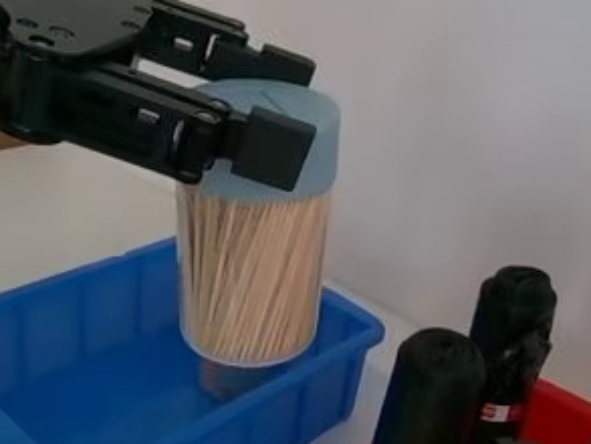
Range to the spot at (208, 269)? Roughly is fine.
238 mm.

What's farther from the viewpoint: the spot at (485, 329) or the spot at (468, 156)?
The spot at (468, 156).

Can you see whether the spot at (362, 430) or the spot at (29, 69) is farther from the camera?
The spot at (362, 430).

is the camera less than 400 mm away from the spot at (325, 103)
Yep.

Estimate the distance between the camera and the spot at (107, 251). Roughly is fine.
685 mm.

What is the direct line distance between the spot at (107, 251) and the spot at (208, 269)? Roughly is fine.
466 mm.

